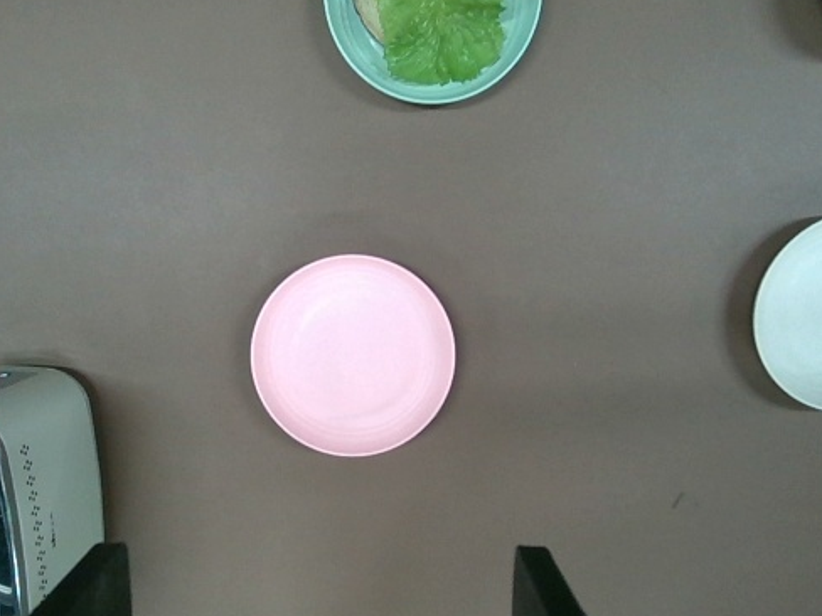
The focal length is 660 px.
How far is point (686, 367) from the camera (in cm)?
65.8
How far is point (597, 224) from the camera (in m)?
0.639
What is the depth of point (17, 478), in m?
0.518
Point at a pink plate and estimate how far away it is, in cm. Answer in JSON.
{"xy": [351, 335], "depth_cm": 65.5}
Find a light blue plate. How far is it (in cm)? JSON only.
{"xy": [359, 46], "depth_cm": 60.4}
